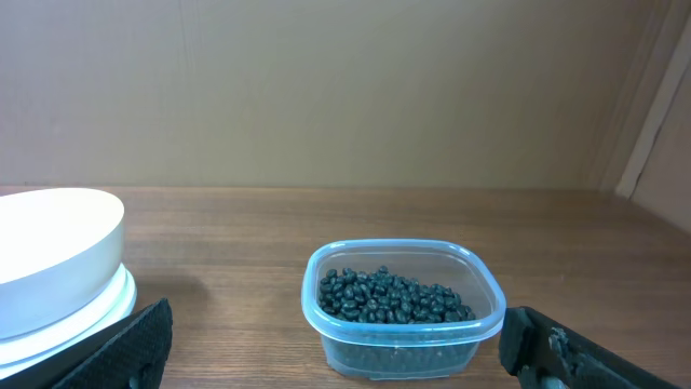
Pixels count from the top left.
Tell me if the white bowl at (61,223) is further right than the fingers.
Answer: No
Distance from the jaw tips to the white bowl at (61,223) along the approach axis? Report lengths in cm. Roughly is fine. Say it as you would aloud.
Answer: Twenty-four centimetres
